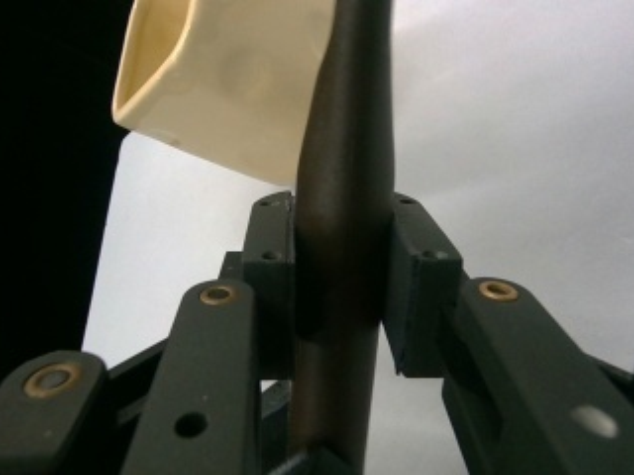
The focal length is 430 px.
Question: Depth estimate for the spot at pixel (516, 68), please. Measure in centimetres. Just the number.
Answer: 17.9

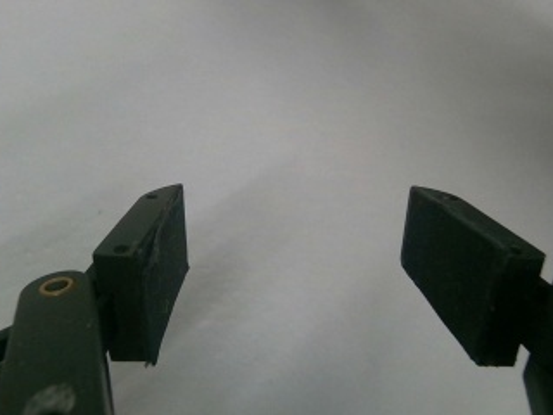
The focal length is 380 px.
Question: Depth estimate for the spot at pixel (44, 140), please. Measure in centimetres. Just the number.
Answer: 14.1

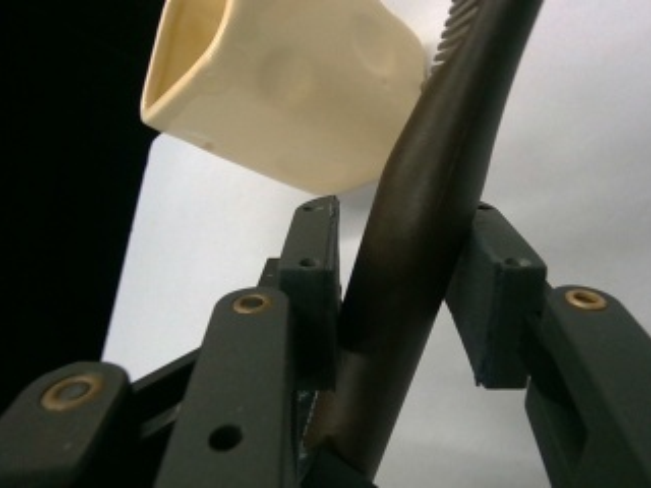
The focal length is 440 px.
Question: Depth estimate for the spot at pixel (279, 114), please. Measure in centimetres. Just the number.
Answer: 17.9

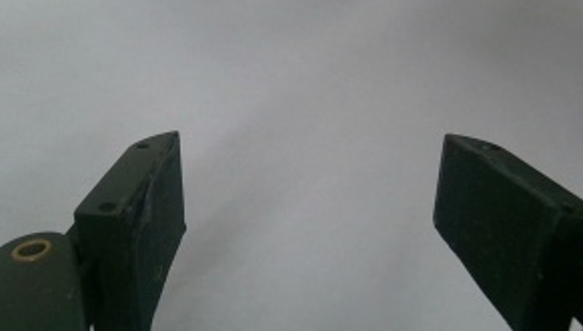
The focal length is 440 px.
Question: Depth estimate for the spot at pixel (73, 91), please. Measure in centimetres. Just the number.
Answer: 15.1

